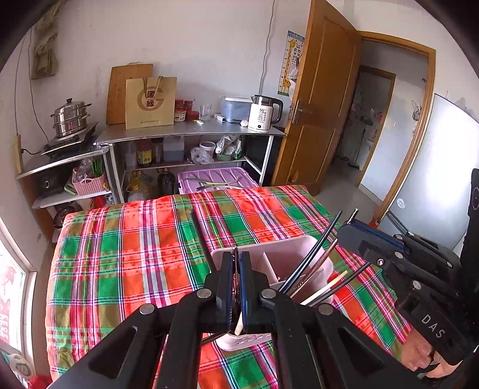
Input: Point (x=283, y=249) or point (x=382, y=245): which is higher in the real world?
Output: point (x=382, y=245)
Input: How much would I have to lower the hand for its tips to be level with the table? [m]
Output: 0.191
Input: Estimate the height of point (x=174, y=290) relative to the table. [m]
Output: 0.000
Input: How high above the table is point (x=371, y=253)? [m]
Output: 0.232
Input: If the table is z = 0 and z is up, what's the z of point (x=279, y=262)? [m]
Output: 0.095
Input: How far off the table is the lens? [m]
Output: 0.300
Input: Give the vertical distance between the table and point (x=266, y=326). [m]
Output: 0.224
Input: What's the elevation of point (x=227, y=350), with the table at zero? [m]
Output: 0.000
